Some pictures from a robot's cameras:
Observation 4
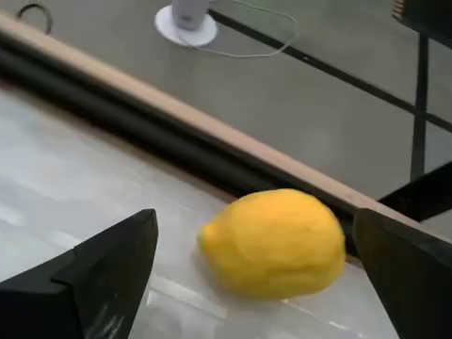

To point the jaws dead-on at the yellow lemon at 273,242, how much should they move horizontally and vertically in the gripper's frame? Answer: Needs 0.9 centimetres right and 1.9 centimetres down to point at the yellow lemon at 273,242.
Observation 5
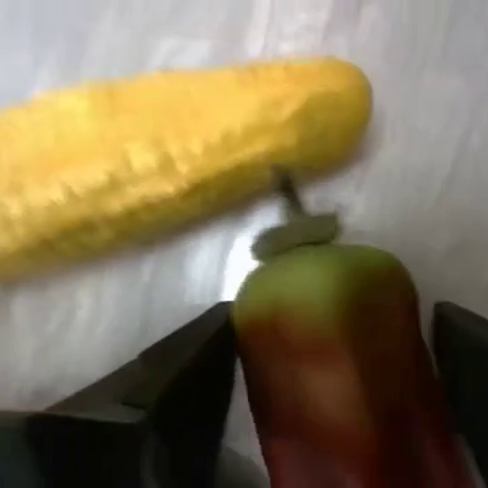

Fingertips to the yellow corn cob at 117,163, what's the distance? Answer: About 6.3 centimetres from the yellow corn cob at 117,163.
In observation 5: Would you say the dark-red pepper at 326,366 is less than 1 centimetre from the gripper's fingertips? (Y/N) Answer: N
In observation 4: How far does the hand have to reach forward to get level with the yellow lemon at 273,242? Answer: 1.7 centimetres along the approach axis.
